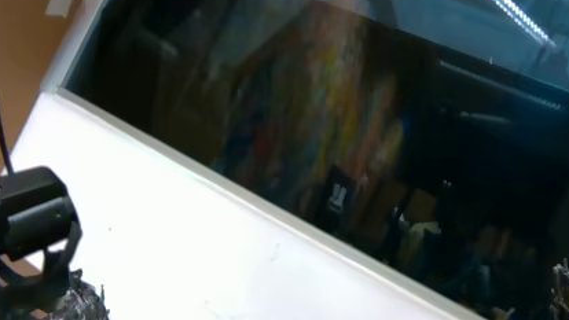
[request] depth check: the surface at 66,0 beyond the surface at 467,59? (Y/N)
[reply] Y
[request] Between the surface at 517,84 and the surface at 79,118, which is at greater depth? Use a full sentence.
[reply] Between the surface at 517,84 and the surface at 79,118, the one lying at greater depth is the surface at 79,118.
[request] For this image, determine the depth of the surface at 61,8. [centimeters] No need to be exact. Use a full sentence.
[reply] In camera coordinates, the surface at 61,8 has a depth of 105 cm.
